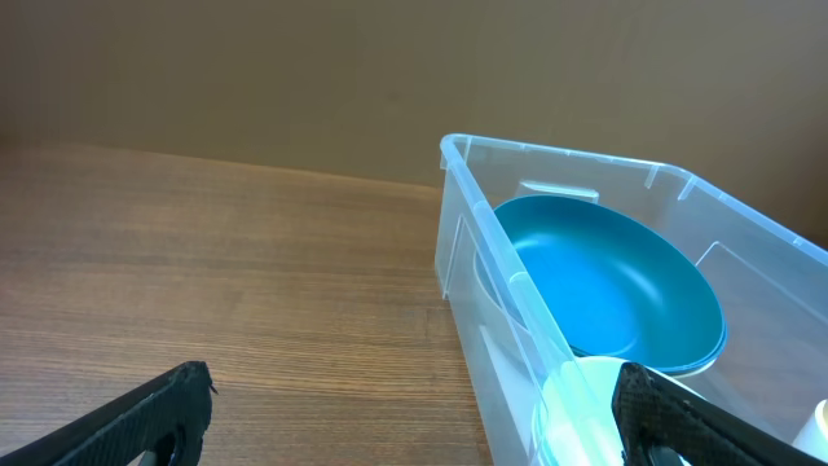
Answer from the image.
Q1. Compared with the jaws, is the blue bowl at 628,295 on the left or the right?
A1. Right

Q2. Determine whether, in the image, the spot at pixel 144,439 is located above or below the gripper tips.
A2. Below

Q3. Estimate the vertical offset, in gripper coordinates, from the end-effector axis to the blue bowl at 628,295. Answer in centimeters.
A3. 15.4cm down

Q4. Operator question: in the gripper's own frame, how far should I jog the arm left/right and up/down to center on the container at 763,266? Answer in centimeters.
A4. 28.9cm to the right, 10.2cm down

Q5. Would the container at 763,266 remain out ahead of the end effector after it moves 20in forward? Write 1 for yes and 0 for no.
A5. 0

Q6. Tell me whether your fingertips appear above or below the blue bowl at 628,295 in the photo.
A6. Below

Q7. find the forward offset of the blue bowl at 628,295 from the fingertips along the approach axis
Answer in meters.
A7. 0.259m

